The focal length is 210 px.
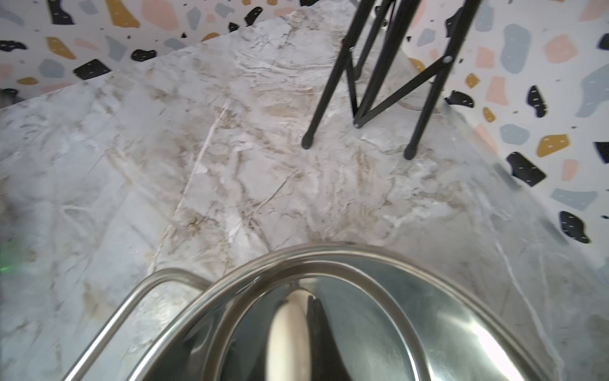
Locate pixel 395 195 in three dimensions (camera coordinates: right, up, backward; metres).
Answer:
(0.147, -0.010, -0.329)

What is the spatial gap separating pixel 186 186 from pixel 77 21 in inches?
13.41

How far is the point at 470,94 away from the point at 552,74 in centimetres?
10.1

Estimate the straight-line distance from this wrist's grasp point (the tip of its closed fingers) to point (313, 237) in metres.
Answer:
0.210

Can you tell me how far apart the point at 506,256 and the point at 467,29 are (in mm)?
288

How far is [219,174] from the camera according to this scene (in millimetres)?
331

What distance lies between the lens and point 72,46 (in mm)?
387

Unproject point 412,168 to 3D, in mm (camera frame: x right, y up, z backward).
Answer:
(183, 31, -345)

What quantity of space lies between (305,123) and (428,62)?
0.916 feet

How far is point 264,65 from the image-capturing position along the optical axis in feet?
1.341

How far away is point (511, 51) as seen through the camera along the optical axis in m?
0.307

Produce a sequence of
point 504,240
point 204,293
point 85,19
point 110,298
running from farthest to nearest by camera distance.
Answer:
1. point 85,19
2. point 504,240
3. point 110,298
4. point 204,293

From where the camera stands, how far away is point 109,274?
0.279 metres

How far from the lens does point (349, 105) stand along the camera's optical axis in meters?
0.384

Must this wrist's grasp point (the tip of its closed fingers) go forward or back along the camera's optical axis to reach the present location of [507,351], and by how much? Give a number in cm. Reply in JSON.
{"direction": "forward", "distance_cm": 2.9}

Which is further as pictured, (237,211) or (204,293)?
(237,211)

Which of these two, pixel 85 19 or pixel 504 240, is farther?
pixel 85 19

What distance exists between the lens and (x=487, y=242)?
1.015 ft

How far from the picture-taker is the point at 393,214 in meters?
0.319

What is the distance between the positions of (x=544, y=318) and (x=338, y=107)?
1.308 ft

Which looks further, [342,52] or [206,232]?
[206,232]

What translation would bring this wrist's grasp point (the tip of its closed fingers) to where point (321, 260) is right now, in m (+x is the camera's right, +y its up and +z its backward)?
(0.014, 0.005, -0.053)

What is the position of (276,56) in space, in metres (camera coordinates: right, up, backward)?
(-0.046, 0.241, -0.417)

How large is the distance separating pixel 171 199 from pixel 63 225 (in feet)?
0.483

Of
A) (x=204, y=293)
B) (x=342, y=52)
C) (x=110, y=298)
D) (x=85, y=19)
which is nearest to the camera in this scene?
(x=204, y=293)

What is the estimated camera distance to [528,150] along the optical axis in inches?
13.19

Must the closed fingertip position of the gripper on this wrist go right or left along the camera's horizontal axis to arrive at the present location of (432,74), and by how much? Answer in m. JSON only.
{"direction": "right", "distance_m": 0.144}
